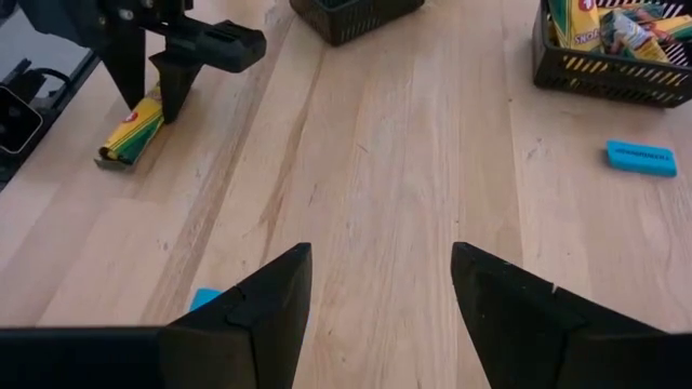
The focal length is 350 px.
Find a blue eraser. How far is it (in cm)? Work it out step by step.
Location: (633, 157)
Opposite edges: (639, 172), (643, 144)
Span in the image = sqrt((643 - 639)^2 + (172 - 144)^2) = 28 px
Actual span: about 2.5 cm
Distance = focal length * actual span / span in the image = 350 * 2.5 / 28 = 31.2 cm
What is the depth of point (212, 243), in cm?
26.4
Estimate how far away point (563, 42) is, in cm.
31.5
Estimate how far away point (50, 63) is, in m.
0.358
